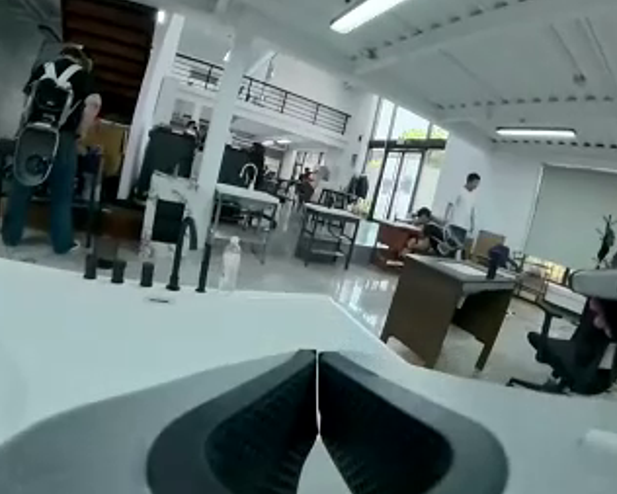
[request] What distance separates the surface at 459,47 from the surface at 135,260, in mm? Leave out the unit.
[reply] 3777
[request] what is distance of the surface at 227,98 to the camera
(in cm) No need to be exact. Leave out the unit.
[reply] 284
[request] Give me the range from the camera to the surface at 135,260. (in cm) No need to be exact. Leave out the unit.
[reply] 241
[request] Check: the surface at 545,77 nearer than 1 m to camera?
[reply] no
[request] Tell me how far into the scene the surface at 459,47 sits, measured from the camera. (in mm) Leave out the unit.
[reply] 2386
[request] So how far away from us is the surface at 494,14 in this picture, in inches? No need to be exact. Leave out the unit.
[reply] 66
